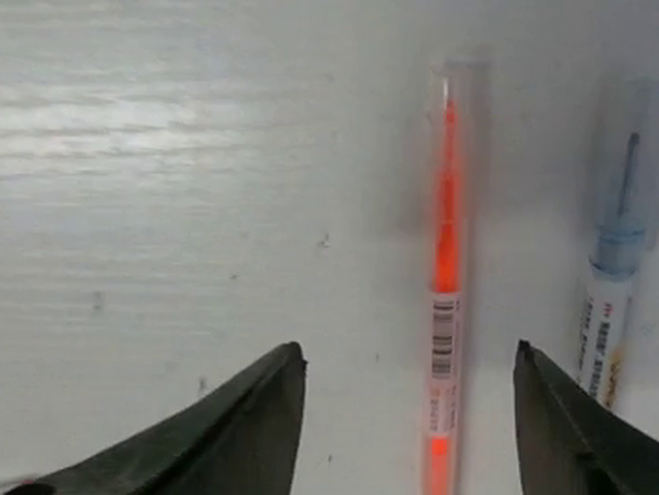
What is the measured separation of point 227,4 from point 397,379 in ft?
0.341

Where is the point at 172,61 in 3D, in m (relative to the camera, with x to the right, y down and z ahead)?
(-0.032, -0.038, 0.157)

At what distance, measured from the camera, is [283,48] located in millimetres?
152

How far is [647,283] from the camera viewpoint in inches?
6.67

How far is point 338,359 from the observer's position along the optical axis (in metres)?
0.195

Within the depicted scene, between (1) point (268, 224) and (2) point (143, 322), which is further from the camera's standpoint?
(2) point (143, 322)

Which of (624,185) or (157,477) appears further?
(624,185)

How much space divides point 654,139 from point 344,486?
0.452 feet

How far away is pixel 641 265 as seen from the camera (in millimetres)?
167

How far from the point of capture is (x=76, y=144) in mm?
170

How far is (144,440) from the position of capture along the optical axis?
0.328ft

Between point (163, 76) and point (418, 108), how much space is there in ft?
0.176

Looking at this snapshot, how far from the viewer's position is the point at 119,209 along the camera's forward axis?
17.8 cm

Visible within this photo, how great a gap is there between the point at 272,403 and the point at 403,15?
79 millimetres

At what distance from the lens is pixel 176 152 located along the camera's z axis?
0.551 feet

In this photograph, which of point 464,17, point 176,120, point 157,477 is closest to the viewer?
point 157,477

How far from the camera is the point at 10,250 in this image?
0.188 meters

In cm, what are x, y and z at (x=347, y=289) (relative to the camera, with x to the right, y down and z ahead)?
(0.5, 1.0, 18.2)

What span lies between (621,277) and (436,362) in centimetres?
5.3

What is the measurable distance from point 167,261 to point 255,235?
0.94 inches

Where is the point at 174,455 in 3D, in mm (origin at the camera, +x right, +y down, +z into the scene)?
(-19, 26, 93)

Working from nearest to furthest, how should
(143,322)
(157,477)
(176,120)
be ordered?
(157,477) → (176,120) → (143,322)

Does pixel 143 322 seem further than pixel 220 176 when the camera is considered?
Yes
